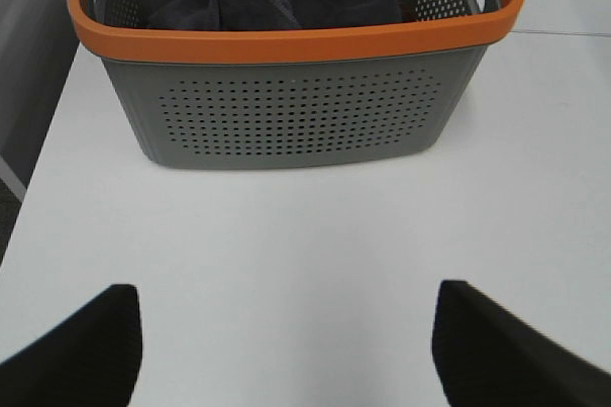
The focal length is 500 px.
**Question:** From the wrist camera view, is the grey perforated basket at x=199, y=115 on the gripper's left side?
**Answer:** yes

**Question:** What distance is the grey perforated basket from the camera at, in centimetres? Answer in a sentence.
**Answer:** Looking through the camera, the grey perforated basket is about 45.1 cm away.

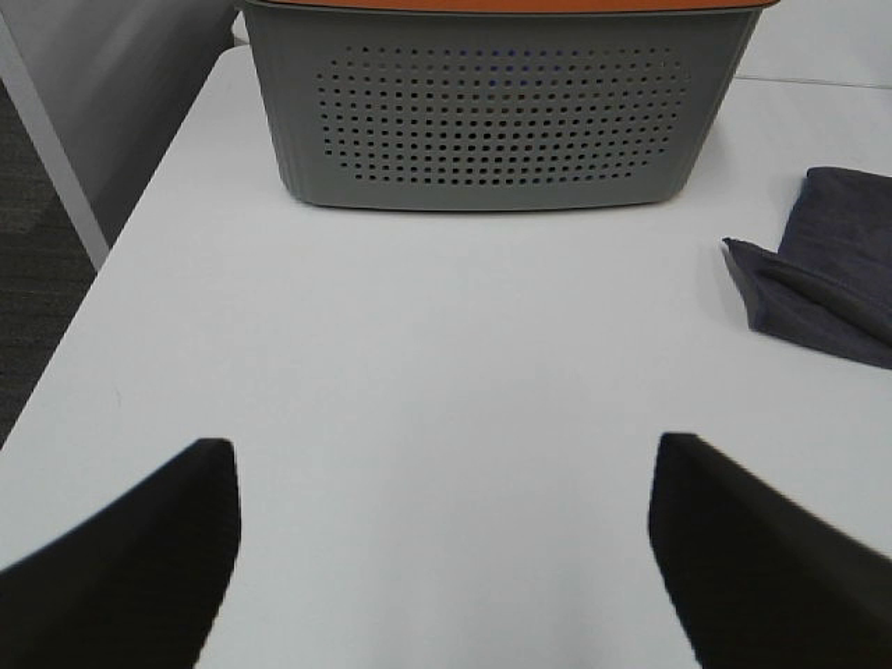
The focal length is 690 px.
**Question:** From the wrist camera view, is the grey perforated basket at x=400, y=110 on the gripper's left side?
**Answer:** yes

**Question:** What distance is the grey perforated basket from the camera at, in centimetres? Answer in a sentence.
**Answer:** Looking through the camera, the grey perforated basket is about 46.8 cm away.

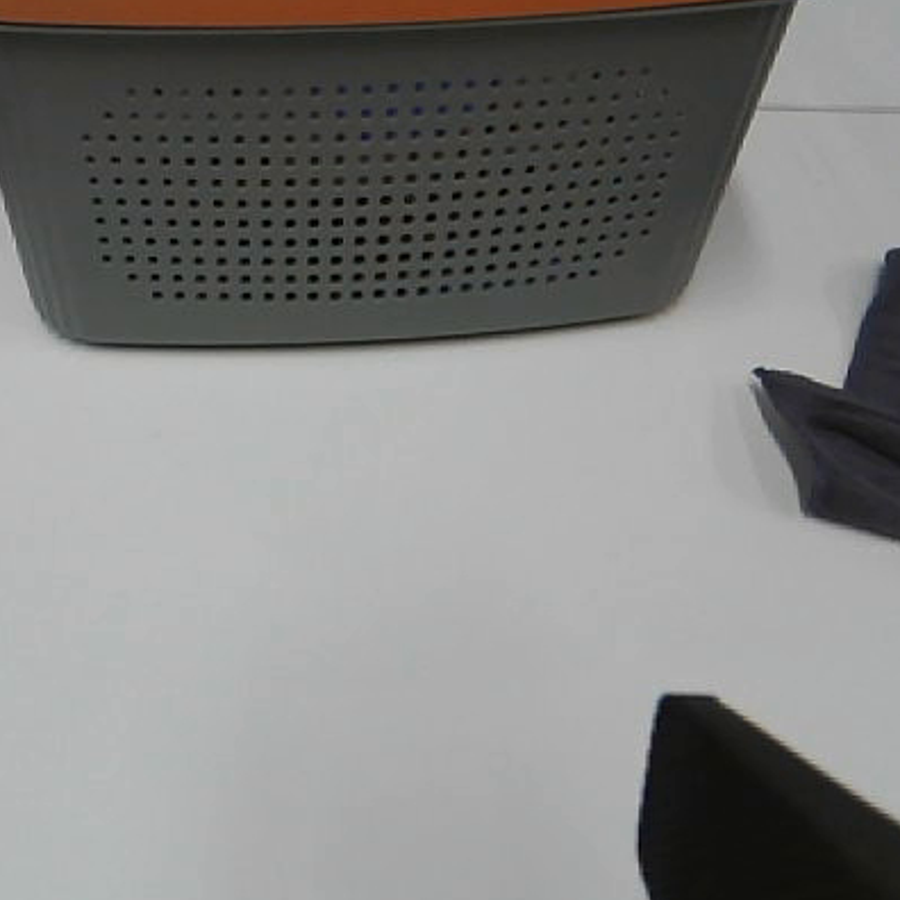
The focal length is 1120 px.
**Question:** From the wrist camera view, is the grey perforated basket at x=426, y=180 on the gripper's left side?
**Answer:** no

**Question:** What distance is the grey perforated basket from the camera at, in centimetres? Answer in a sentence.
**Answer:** Looking through the camera, the grey perforated basket is about 47.5 cm away.

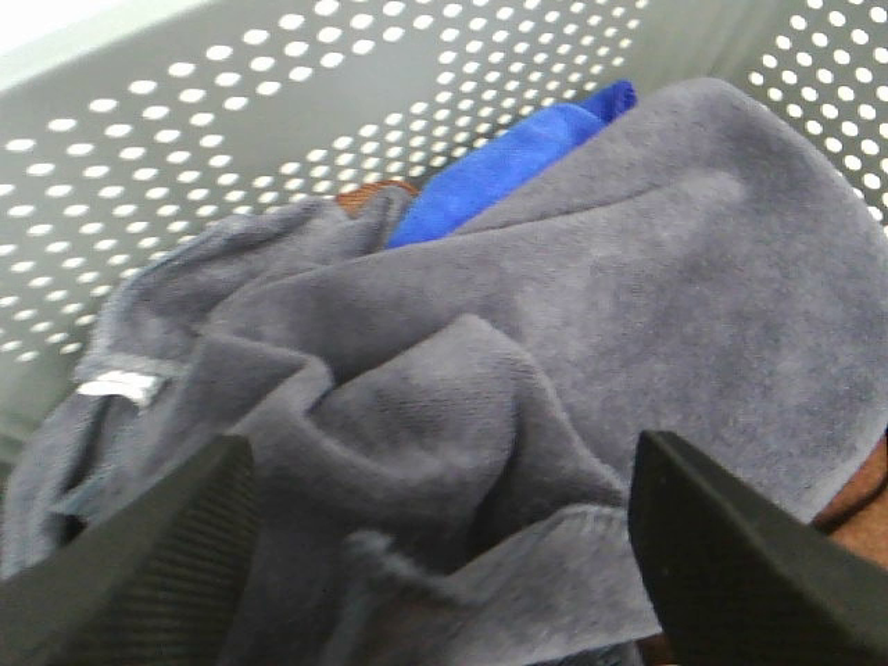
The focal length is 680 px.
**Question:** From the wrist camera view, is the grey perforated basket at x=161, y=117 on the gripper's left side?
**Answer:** yes

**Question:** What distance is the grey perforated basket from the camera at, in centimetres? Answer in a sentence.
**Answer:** Looking through the camera, the grey perforated basket is about 18.1 cm away.

